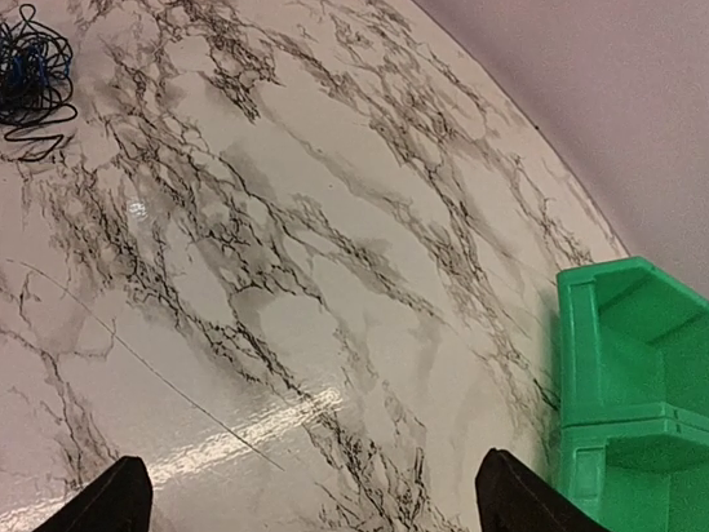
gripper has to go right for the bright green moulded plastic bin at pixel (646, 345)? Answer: yes
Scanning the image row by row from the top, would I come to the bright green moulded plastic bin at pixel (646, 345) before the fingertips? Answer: yes
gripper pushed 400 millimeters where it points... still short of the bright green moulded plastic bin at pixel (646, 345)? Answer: no
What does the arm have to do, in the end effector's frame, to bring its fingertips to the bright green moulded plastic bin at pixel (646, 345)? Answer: right: 306 millimeters; down: 125 millimeters; forward: 193 millimeters
